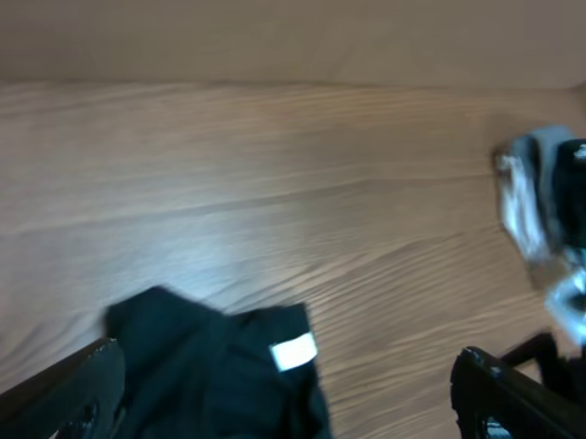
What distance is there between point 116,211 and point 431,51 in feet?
1.562

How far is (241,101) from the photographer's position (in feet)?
1.696

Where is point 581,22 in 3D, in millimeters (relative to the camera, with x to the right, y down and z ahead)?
(432, -295, 591)

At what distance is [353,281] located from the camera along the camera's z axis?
0.510 meters

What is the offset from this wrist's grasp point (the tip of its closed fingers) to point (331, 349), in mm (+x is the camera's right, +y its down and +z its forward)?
(47, 120, 373)

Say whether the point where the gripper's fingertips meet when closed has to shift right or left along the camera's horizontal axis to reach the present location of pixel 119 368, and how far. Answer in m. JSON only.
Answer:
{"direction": "left", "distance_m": 0.040}

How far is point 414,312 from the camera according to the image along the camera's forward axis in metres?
0.535

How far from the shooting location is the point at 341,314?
48.8 centimetres

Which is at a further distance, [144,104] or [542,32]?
[542,32]

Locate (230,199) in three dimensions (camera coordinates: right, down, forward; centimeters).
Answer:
(-7.5, -2.4, 47.1)

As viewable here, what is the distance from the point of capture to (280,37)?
446mm

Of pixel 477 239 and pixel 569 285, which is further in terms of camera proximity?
pixel 477 239

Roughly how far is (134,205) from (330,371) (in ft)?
0.947

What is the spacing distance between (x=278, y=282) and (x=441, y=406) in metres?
0.271

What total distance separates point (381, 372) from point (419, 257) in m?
0.170

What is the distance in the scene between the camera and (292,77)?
1.788 ft

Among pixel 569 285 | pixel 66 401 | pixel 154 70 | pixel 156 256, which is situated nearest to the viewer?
pixel 66 401

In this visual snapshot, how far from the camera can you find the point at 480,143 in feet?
2.301

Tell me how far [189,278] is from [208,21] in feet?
0.865

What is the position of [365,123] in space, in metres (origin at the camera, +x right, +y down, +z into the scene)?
(0.109, -0.144, 0.599)

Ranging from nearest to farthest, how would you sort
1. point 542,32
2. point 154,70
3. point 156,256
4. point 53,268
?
1. point 53,268
2. point 156,256
3. point 154,70
4. point 542,32

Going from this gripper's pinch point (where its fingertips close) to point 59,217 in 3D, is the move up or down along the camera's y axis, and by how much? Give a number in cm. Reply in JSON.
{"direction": "up", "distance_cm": 3.6}

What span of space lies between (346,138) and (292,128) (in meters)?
0.085

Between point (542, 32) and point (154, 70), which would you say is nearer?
point (154, 70)

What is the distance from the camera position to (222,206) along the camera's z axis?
0.465 m

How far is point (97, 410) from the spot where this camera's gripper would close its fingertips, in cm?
4.2

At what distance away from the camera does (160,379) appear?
1.186 ft
